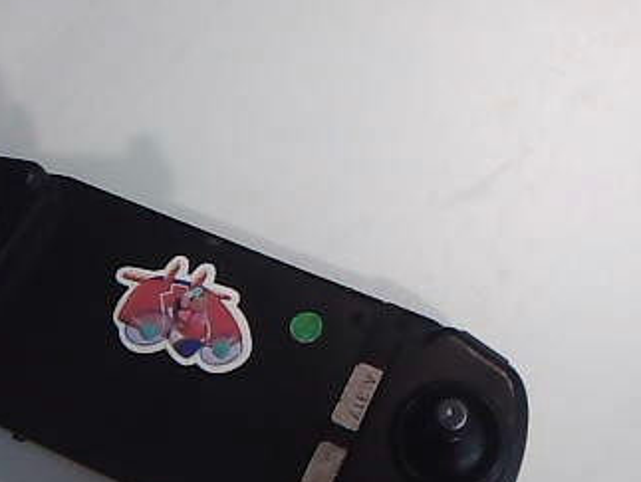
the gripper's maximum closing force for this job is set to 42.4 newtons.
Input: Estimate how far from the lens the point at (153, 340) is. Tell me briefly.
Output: Roughly 0.274 m from the viewpoint.
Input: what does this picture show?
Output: it shows a black device with a colorful sticker, a green dot and small labels on it, against a pale surface.
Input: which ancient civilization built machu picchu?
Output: machu picchu was built by the inca.
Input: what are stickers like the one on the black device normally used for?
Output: stickers like that are normally used to decorate or personalize things.
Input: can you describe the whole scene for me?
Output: a black device with a rounded end lies at an angle across the lower left, against a plain whitish surface. it has a red, white-edged sticker, a green dot, a couple of small pale labels and a round black part with a shiny center. the rest of the view is mostly empty, with some soft shadows.
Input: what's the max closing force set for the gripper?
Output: the maximum closing force is set to 42.4 newtons.
